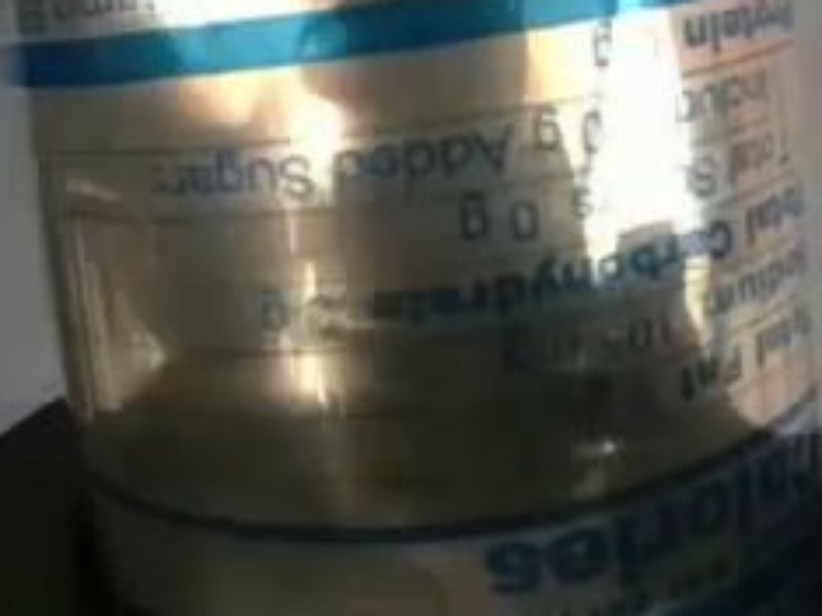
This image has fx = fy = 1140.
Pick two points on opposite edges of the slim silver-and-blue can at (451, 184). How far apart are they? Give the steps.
Actual size ≈ 4.9 cm
Edges: (44, 221), (793, 154)
Apparent size = √((793 − 44)² + (221 − 154)²) = 752 px
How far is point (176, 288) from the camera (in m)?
0.067
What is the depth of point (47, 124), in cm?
7.2
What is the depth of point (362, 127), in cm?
6.2
